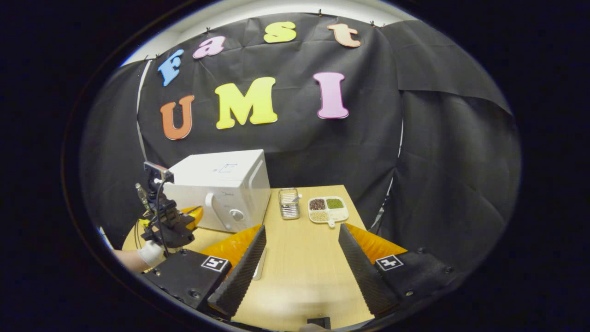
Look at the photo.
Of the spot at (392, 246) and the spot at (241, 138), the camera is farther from the spot at (241, 138).
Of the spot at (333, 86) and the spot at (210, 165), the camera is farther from the spot at (333, 86).
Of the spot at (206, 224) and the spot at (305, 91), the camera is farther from the spot at (305, 91).
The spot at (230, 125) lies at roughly 0.758 metres from the camera.
